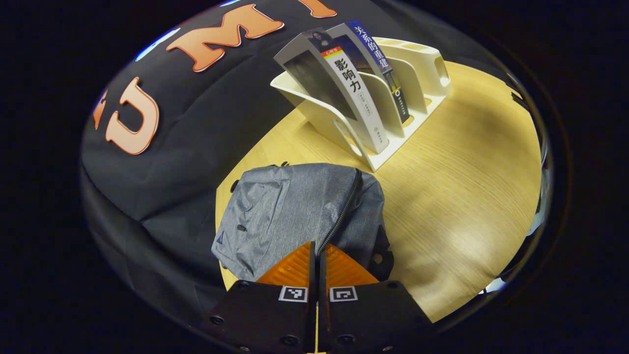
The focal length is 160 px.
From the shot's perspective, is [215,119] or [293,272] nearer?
[293,272]

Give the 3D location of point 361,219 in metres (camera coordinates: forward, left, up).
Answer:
(0.170, -0.055, -0.050)

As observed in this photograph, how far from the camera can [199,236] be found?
600 millimetres

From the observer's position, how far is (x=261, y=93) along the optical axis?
467 mm

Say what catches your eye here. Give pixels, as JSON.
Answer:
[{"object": "white shelf", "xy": [417, 73]}]

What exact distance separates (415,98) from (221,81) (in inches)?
22.03

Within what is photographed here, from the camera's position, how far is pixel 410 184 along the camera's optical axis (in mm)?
201

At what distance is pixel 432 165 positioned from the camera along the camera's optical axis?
0.623 feet

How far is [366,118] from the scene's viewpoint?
196 mm

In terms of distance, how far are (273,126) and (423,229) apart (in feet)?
2.033

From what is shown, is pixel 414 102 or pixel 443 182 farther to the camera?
pixel 414 102

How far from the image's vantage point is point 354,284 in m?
0.070

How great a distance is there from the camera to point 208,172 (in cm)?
56.0

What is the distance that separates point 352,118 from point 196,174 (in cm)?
64.2

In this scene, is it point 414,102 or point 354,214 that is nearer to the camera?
point 354,214

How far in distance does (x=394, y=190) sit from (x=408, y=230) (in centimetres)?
7.1

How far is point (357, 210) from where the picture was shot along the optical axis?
17.5 centimetres

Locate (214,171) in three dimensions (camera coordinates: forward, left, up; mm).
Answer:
(574, 423, 41)
